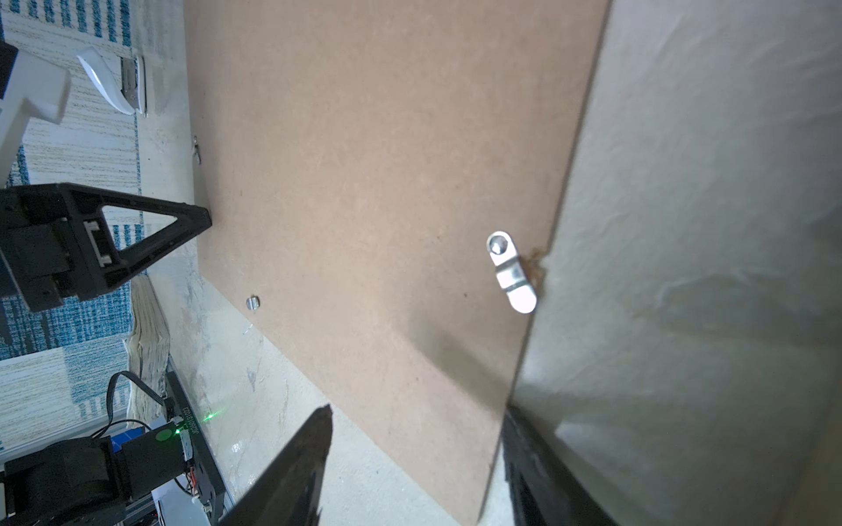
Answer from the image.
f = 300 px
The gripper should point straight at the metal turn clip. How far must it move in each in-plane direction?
3.0 cm right / 4.3 cm up

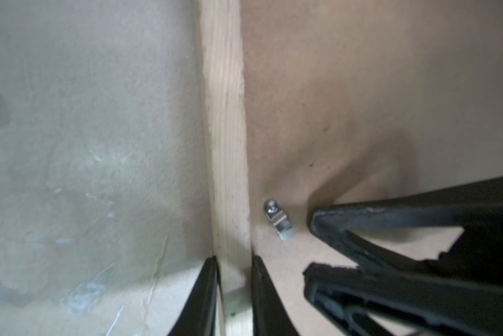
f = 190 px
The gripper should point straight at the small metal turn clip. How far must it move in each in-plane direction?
2.6 cm right / 1.2 cm up

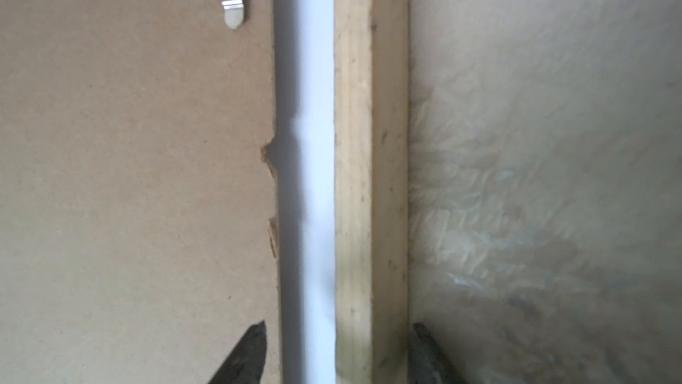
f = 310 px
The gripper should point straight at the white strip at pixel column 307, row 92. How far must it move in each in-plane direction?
1.0 cm left / 6.1 cm up

